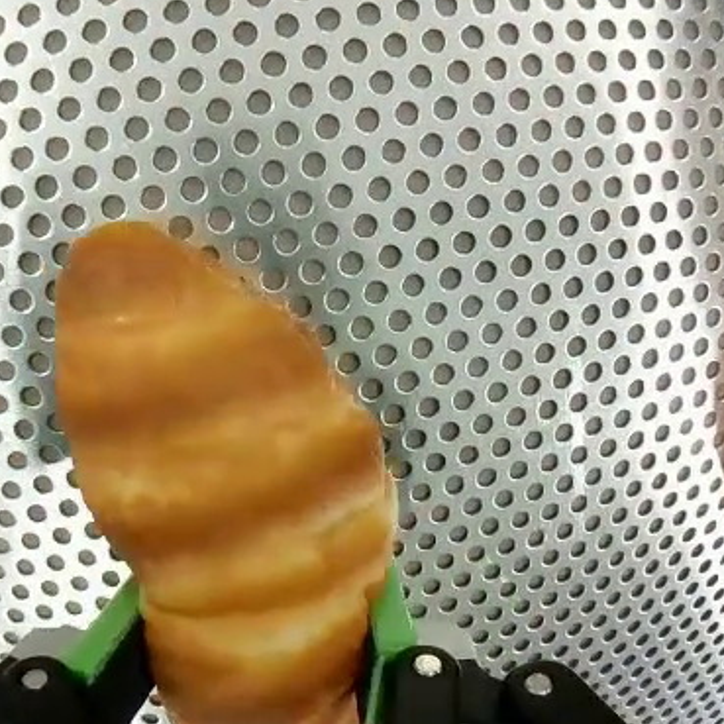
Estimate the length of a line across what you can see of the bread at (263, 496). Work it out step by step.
Real size ≈ 4.8 cm
Edges: (120, 552), (382, 451)
Size in pixels = √((382 − 120)² + (552 − 451)²) = 281 px
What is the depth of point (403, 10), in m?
0.127
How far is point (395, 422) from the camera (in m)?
0.156
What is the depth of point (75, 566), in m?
0.163
